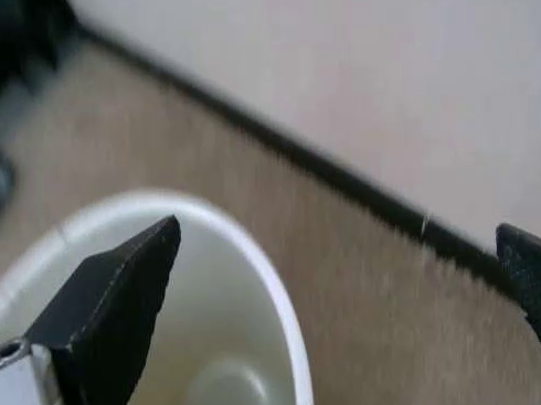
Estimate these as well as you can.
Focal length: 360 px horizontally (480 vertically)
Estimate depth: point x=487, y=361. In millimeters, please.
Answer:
446
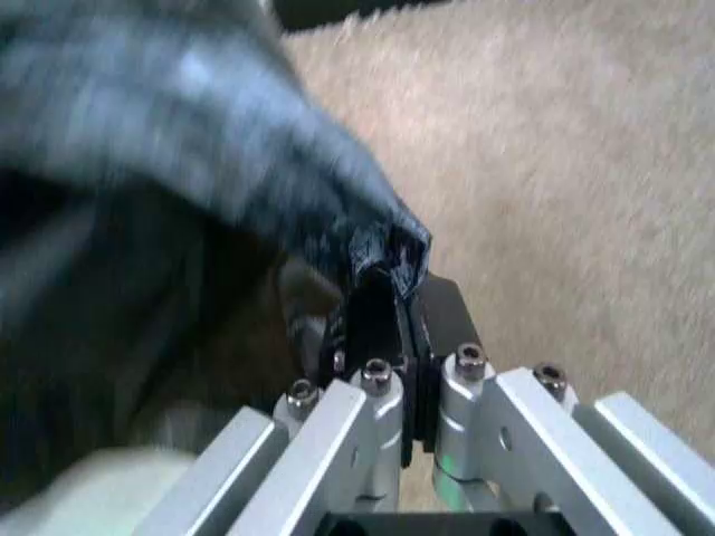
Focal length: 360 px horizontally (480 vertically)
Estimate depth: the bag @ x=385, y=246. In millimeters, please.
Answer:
115
